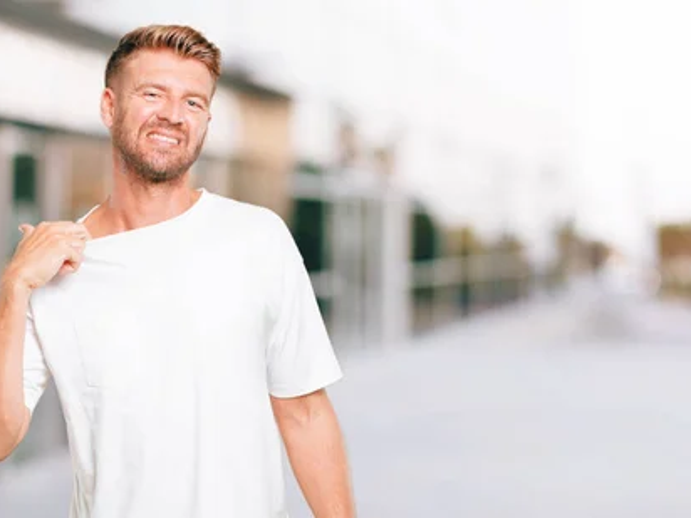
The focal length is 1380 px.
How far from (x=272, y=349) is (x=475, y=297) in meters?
20.0

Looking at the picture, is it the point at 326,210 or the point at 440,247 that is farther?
the point at 440,247

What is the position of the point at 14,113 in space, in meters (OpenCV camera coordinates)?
(-1.77, -0.78, 7.38)

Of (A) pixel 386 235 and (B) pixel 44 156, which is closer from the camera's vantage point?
(B) pixel 44 156

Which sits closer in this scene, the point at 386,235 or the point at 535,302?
the point at 386,235

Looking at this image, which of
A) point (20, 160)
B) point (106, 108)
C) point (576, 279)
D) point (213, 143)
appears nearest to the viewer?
point (106, 108)

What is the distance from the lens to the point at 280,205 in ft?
43.2

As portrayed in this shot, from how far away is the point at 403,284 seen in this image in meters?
17.5

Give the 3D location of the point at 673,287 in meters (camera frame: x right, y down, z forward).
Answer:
(4.19, 0.36, 17.67)

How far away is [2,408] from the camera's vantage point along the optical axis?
5.68ft

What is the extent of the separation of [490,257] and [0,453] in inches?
825

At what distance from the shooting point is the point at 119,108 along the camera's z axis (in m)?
1.84

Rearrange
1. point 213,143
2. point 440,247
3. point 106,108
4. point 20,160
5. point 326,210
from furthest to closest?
point 440,247 → point 326,210 → point 213,143 → point 20,160 → point 106,108

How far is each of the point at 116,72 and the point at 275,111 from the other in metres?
11.3

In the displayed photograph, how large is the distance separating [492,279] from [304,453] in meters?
20.8

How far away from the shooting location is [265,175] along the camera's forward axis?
41.4 feet

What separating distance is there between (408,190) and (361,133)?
215cm

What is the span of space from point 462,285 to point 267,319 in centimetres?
1902

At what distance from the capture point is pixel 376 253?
55.5ft

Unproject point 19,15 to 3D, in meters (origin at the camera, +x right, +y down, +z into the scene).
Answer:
(-1.75, -1.30, 7.41)

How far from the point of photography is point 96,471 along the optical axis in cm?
183

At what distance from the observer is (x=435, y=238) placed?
18874 mm

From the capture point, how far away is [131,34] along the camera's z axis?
183cm
